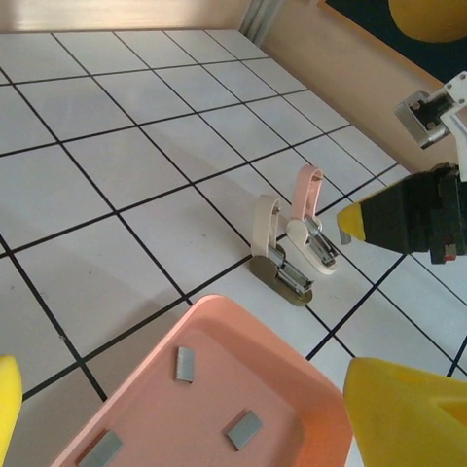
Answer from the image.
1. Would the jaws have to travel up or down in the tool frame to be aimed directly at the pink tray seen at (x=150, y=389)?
You'd move down.
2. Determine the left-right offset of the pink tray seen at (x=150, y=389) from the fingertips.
Just about 2.0 cm left.
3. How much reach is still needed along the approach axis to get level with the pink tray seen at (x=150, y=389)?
Looks like 11.7 cm.
